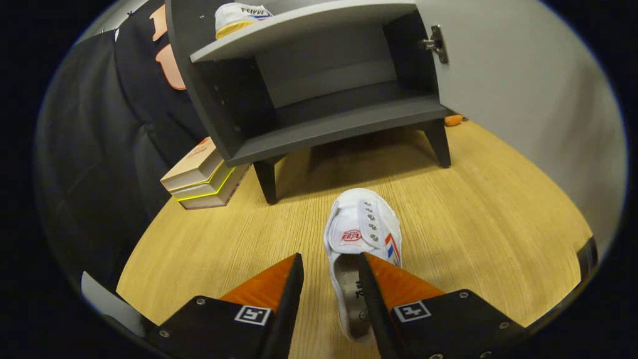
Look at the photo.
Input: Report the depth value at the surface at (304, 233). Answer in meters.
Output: Roughly 0.283 m
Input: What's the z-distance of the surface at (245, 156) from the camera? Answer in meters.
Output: Roughly 0.280 m
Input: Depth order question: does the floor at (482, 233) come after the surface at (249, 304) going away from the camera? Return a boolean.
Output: True
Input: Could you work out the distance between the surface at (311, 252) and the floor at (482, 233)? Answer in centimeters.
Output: Roughly 21.5 cm
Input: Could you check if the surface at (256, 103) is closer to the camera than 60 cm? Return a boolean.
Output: True
